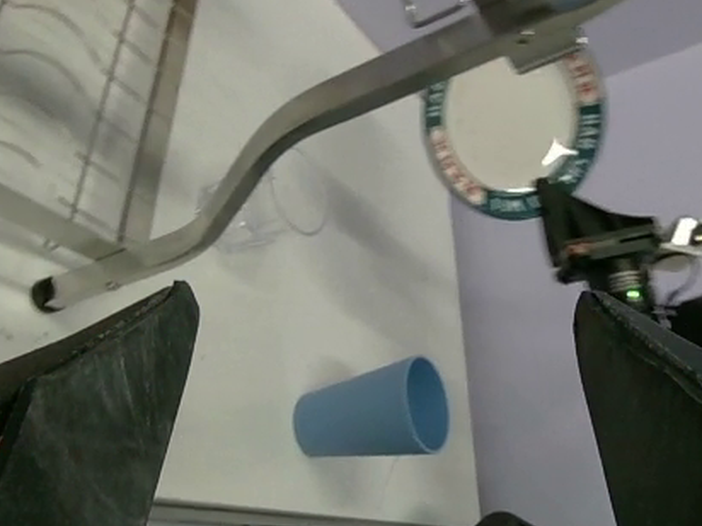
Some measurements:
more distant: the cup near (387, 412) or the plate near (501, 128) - The plate.
